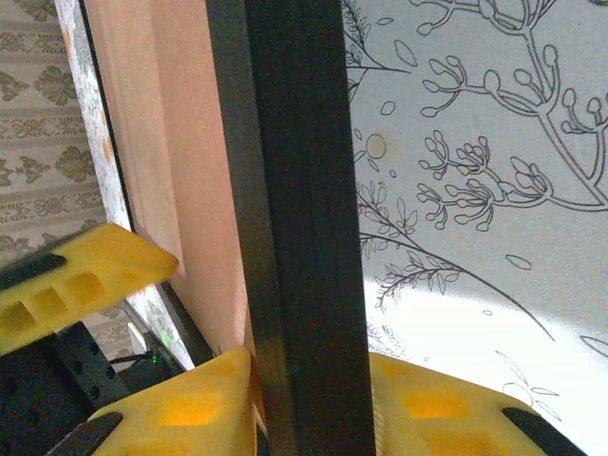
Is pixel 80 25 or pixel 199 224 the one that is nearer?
pixel 199 224

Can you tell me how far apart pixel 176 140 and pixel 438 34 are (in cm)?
8.5

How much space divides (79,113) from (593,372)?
0.821m

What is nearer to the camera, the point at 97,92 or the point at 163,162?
the point at 163,162

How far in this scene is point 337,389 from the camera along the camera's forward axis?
0.057m

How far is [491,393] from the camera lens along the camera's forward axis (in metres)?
0.068

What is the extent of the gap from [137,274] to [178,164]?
4.4 cm

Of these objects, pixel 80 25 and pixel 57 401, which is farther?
pixel 80 25

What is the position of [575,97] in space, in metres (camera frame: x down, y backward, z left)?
(-0.029, -0.081, -0.060)

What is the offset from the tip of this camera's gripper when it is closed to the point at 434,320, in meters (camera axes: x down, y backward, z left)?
(-0.004, -0.034, -0.043)

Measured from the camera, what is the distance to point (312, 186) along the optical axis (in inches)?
1.95

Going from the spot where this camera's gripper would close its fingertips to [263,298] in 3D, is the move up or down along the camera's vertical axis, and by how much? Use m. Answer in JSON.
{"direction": "up", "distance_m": 0.025}

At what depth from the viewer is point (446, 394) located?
0.070 m

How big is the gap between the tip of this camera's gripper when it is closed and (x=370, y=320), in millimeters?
66

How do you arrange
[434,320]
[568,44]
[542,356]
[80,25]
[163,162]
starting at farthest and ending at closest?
1. [80,25]
2. [163,162]
3. [434,320]
4. [542,356]
5. [568,44]

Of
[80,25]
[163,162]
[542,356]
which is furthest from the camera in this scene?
[80,25]

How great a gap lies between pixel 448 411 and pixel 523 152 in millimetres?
65

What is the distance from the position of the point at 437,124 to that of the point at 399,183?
0.078 feet

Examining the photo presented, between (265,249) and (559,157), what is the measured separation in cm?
7.6

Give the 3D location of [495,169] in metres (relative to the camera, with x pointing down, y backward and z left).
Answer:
(-0.016, -0.099, -0.051)

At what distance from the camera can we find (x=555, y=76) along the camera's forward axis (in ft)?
0.273

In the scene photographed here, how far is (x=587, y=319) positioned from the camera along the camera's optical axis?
0.089 metres

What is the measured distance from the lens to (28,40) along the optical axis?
636 millimetres

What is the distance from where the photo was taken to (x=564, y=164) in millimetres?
86

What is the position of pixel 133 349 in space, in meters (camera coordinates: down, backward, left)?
(0.259, -0.785, 0.370)

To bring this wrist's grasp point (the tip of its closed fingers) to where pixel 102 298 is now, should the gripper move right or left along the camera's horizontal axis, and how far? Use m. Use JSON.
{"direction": "left", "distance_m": 0.074}

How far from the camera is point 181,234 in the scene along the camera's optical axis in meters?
0.145
